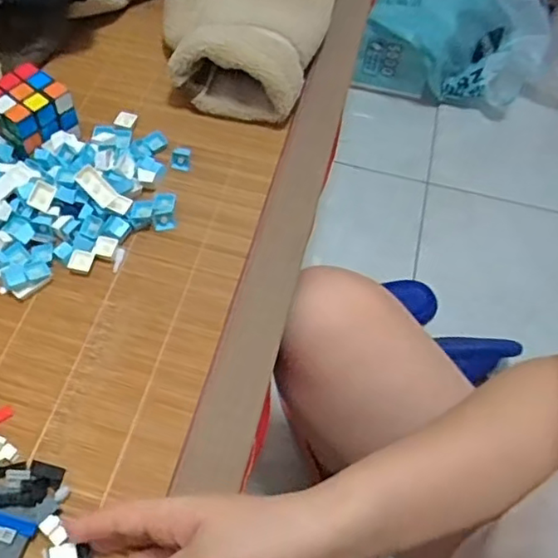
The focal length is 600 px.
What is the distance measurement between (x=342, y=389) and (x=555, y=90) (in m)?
1.197

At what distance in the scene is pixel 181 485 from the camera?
16.32 inches

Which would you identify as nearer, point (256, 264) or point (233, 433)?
point (233, 433)

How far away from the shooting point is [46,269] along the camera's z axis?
18.79 inches

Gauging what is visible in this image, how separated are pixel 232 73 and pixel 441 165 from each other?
83.7cm

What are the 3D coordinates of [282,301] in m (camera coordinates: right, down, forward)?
(0.002, 0.018, 0.505)

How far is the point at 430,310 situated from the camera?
3.341ft

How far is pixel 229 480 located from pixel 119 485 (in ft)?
0.245

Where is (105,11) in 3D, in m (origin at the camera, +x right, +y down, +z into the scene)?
(-0.190, -0.294, 0.632)

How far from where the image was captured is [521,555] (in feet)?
1.040

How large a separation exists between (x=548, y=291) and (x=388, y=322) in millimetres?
731

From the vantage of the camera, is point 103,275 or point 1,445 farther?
point 103,275

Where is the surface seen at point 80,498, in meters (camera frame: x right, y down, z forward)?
(-0.135, 0.148, 0.402)

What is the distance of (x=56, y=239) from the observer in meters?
0.495

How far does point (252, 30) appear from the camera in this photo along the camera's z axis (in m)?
0.565

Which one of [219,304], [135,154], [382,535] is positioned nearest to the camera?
[382,535]

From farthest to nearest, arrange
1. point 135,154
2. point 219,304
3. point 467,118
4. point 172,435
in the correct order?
point 467,118, point 135,154, point 219,304, point 172,435

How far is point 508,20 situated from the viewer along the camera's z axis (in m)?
1.325

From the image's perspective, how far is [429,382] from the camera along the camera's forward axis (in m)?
0.497

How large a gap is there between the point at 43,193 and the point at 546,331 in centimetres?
86.2

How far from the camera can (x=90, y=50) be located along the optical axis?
628mm

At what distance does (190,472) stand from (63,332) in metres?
0.148

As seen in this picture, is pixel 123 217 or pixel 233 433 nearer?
pixel 233 433
